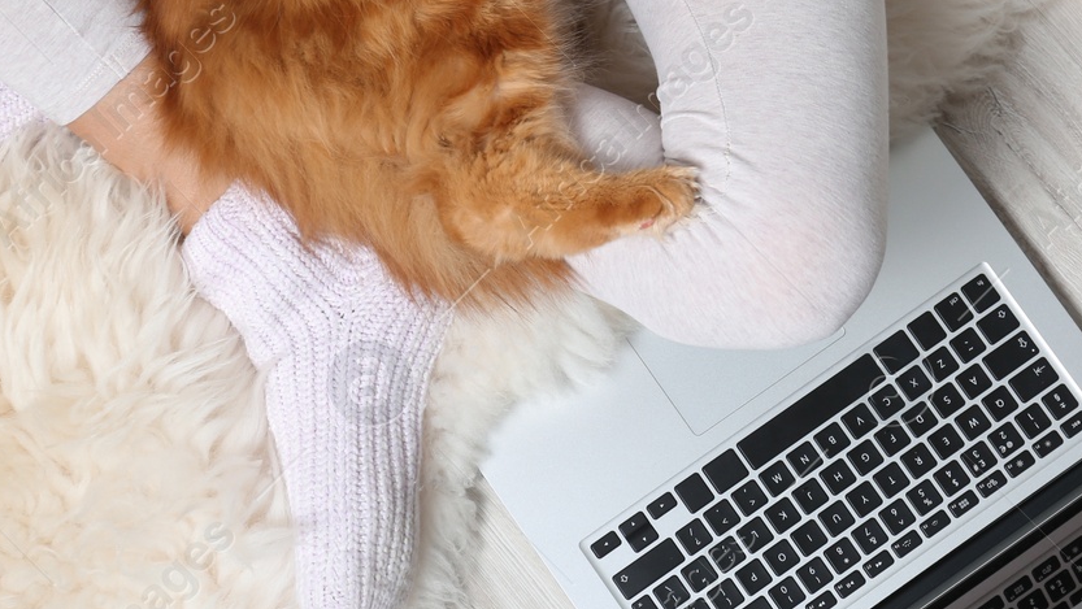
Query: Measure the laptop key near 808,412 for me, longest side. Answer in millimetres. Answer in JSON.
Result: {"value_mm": 87}
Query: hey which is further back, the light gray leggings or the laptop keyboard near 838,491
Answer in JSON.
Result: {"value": "laptop keyboard"}
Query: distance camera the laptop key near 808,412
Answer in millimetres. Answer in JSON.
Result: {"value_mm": 788}
